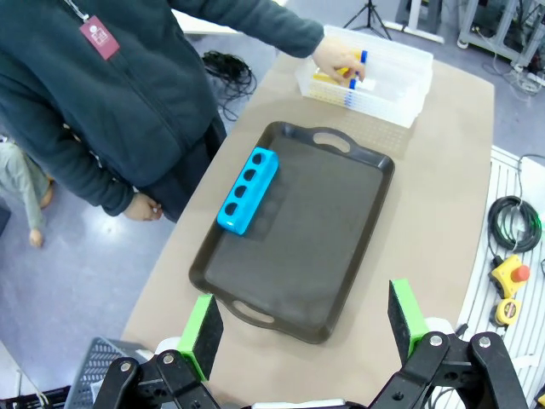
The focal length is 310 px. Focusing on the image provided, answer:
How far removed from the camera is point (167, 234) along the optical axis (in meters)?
1.64

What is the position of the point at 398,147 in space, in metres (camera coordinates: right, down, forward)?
(0.268, -0.134, 0.629)

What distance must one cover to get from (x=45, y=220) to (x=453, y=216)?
7.925 feet

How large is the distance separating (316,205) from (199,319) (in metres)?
0.50

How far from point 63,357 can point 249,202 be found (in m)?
1.81

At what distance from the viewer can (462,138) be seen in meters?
0.61

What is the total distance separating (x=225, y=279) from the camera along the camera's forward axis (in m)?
0.58

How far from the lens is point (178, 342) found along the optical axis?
0.11m

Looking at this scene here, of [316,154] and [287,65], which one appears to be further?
[287,65]

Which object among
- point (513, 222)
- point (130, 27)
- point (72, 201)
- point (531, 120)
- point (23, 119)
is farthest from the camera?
point (72, 201)

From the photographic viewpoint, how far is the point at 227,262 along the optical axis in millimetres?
587

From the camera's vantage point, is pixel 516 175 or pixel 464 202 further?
pixel 516 175

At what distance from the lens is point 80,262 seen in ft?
5.46

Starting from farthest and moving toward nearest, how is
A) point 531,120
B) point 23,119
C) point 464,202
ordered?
point 531,120, point 464,202, point 23,119

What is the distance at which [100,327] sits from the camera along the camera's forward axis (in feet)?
4.90

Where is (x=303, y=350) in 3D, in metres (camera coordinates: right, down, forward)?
(0.051, 0.252, 0.513)

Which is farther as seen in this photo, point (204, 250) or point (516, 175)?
point (516, 175)

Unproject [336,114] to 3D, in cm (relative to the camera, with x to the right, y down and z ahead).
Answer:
(14.2, -21.8, 68.1)

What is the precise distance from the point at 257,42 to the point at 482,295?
2.18 m

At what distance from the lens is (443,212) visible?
56.4 centimetres

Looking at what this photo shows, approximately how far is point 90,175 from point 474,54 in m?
2.43

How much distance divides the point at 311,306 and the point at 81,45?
2.071 feet

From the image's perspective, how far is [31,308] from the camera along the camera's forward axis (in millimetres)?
1603
